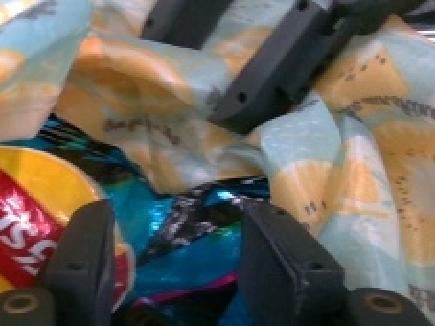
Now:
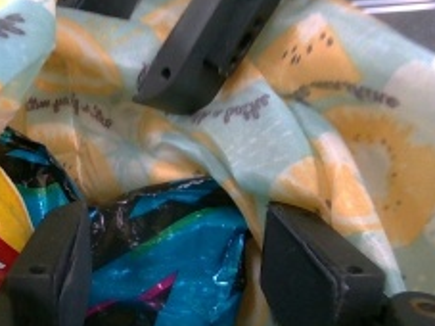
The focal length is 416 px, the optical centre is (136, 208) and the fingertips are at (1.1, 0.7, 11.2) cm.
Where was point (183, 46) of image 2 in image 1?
[259, 76]
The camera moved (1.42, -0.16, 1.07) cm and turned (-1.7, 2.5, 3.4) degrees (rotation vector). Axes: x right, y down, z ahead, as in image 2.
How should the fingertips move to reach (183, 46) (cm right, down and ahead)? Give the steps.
In image 1: (259, 76)
Lens distortion: small
Corrected for the turn = (259, 76) rotated by (1.7, -2.5, -3.4) degrees = (232, 57)
Parallax in x = 232 - 183 = 49 px
Pixels from centre = 232 - 136 = 96 px
Depth = (focal length * move right - pixels from centre * move ahead) / parallax = (416 * 1.42 - 96 * 1.07) / 49 = (590.72 - 102.72) / 49 = 488 / 49 = 10.0 cm
Right of the camera = (x - centre x) * depth / focal length = (183 - 136) * 10.0 / 416 = 1.1 cm
Down from the camera = (y - centre y) * depth / focal length = (46 - 208) * 10.0 / 416 = -3.9 cm
From the fingertips = (right, down, depth) - fingertips = (1.1, -3.9, 10.0) - (1.1, 0.7, 11.2) = (0.0, -4.6, -1.2) cm
Between the fingers? no
